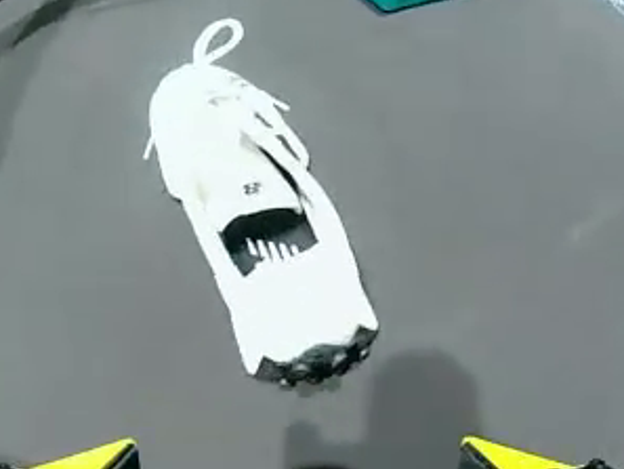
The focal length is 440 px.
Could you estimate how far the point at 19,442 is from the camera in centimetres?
27.6

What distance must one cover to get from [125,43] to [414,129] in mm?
382

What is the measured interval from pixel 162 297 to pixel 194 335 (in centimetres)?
4.2

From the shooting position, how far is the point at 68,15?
1.901 ft

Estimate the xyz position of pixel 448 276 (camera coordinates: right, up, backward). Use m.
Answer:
(0.099, -0.029, -0.311)

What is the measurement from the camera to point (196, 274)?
0.33m

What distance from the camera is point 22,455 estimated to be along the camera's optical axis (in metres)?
0.27

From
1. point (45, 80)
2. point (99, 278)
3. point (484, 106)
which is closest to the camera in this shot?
point (99, 278)

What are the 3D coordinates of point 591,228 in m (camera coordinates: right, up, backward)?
(0.231, 0.012, -0.318)

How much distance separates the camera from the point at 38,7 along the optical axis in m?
0.63

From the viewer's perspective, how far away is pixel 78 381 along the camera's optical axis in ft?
0.98

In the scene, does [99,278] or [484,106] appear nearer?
[99,278]

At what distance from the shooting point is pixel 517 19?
0.46m

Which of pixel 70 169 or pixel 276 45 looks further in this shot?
pixel 276 45

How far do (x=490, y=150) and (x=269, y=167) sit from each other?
202 mm

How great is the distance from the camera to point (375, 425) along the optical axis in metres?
0.27

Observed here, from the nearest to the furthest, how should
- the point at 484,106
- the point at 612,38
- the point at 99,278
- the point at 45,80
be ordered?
the point at 99,278, the point at 484,106, the point at 612,38, the point at 45,80

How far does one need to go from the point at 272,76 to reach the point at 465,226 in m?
0.24

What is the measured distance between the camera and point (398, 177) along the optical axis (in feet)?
1.17

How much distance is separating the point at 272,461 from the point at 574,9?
0.63 meters

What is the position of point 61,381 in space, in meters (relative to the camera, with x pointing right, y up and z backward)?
(-0.198, -0.111, -0.299)

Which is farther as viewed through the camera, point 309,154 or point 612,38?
point 612,38

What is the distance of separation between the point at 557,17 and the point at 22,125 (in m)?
0.68
